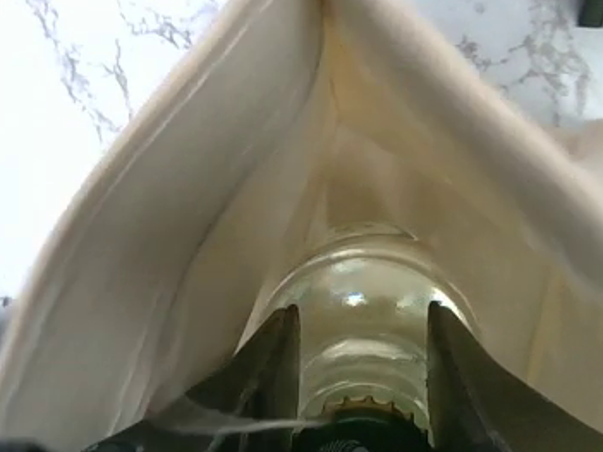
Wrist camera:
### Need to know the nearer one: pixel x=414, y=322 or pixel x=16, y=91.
Pixel x=414, y=322

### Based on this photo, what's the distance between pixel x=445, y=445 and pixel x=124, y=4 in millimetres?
287 millimetres

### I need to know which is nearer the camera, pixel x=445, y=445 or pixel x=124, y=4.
Pixel x=445, y=445

